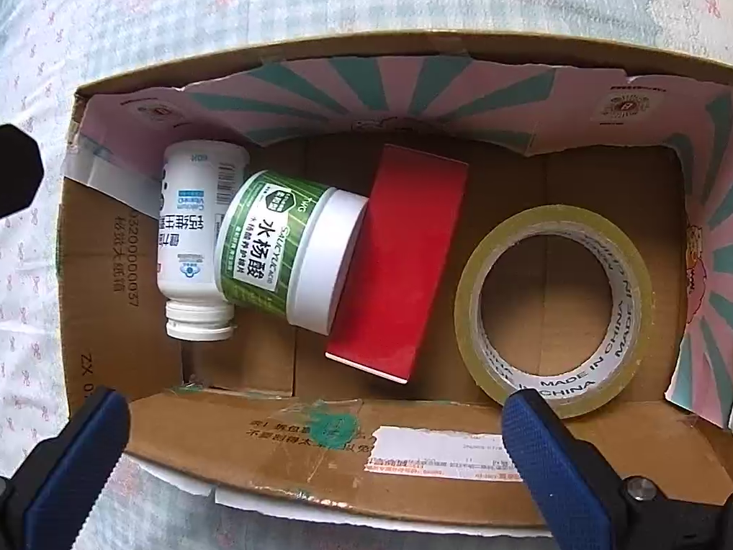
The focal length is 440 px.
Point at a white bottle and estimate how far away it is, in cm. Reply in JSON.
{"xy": [194, 244], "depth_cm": 21.7}
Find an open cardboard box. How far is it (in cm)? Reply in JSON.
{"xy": [241, 452], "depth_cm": 17.6}
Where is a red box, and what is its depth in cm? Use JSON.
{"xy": [402, 264], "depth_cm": 19.1}
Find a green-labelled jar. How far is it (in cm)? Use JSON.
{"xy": [288, 250], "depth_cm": 18.0}
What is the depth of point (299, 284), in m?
0.181
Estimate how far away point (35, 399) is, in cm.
34.0
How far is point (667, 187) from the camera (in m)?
0.173
